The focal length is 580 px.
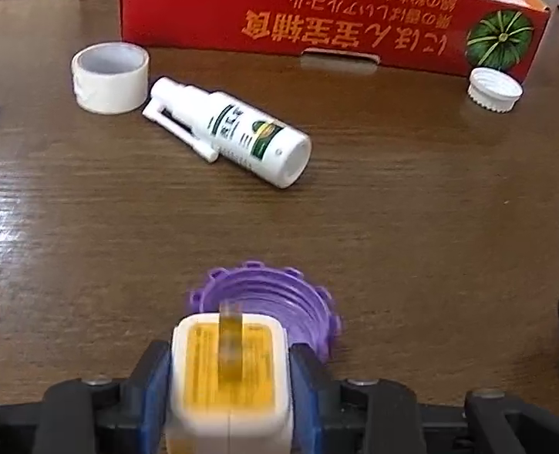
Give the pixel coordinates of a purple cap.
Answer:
[274, 305]

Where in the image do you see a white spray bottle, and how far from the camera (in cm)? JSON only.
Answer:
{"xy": [236, 136], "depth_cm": 28.1}

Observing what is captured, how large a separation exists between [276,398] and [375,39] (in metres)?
0.328

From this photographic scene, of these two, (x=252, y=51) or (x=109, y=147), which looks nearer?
(x=109, y=147)

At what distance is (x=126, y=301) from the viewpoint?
22.2 cm

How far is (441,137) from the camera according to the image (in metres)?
0.353

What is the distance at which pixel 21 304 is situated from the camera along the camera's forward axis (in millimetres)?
212

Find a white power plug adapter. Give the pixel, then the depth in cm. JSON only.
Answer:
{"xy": [228, 394], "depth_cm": 13.0}

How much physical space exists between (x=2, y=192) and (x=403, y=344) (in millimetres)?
197

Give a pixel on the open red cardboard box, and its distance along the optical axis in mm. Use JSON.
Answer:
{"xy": [313, 16], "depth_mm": 381}

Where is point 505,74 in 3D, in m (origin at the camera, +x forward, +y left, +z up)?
(0.410, -0.175, 0.115)

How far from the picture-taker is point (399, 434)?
0.278 ft

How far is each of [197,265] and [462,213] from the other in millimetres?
145

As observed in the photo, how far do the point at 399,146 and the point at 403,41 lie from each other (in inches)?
4.36

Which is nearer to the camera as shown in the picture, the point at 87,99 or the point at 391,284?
the point at 391,284

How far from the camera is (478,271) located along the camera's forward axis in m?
0.267

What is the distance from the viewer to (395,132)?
13.74 inches

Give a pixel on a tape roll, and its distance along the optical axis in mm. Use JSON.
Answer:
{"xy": [109, 75], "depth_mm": 303}

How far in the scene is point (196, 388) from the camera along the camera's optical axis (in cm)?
13.0

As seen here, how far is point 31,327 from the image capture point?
0.204m

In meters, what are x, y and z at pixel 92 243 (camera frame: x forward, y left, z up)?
(0.242, 0.081, -0.007)

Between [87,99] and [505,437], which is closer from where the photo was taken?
[505,437]
